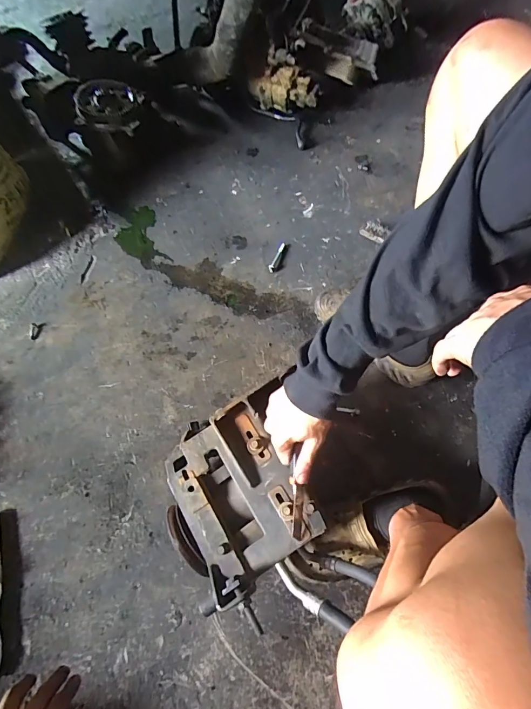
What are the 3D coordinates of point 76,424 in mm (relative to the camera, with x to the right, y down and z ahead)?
(-385, 147, 803)

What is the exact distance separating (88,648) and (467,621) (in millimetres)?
670

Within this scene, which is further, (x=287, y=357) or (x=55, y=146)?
(x=55, y=146)

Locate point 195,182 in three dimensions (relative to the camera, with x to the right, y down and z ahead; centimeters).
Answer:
(-19.1, -47.7, 112.0)

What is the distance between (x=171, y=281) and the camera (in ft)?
3.203

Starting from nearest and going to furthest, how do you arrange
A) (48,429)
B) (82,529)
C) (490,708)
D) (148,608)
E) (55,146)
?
(490,708)
(148,608)
(82,529)
(48,429)
(55,146)

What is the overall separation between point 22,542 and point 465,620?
0.775m

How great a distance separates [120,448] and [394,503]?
1.744 ft

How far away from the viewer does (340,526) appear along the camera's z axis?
579 millimetres

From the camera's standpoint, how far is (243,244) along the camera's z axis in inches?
40.17

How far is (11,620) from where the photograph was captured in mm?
631

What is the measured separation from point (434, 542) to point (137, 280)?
88.2 cm

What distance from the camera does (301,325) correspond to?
87.4 centimetres

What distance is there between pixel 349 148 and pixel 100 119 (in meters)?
0.683

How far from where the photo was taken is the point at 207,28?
1.222 m

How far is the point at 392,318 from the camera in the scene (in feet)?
1.313

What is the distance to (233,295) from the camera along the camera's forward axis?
0.941 metres

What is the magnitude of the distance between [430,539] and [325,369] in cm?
20.5

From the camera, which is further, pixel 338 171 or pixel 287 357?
pixel 338 171

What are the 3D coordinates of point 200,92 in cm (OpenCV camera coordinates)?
(-19.6, -81.6, 127.3)

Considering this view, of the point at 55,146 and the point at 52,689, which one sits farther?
the point at 55,146

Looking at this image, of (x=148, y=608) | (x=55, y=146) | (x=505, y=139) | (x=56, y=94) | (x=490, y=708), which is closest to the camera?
(x=490, y=708)

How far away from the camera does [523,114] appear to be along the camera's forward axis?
0.270m
